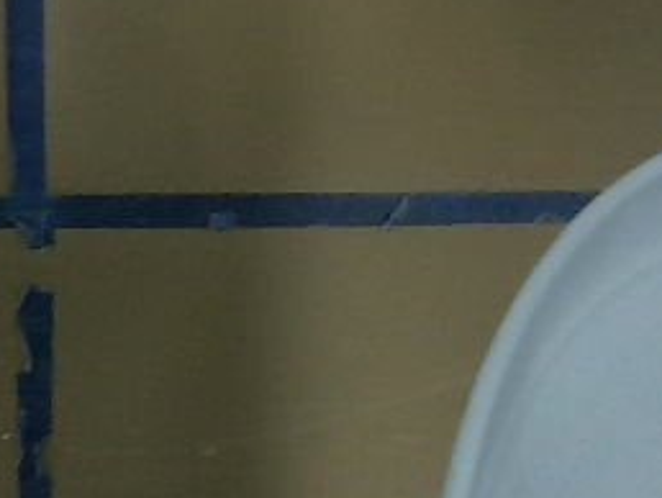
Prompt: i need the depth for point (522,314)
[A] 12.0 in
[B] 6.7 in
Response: B

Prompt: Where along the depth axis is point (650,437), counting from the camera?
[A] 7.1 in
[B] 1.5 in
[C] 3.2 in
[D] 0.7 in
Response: A

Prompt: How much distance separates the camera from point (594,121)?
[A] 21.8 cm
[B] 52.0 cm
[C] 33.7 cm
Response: C

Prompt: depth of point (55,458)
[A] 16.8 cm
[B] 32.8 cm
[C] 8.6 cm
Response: B

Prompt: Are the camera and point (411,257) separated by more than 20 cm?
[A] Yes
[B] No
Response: A

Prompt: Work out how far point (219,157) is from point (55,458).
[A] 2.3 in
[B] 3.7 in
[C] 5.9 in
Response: B

